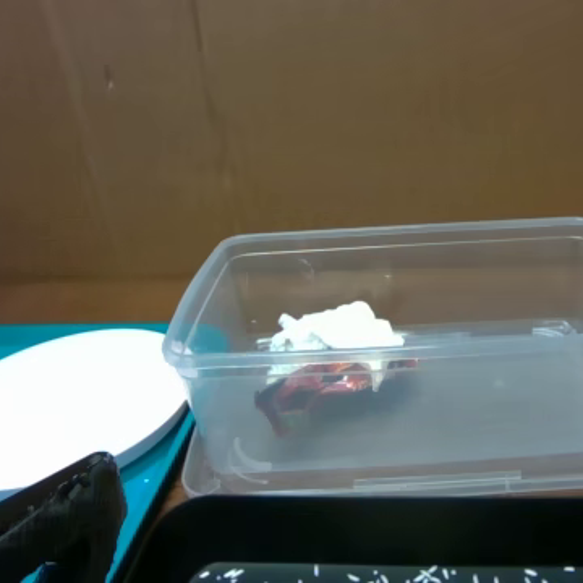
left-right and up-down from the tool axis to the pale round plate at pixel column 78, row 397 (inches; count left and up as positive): 9.1, -6.9
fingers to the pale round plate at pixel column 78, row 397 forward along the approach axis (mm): 264
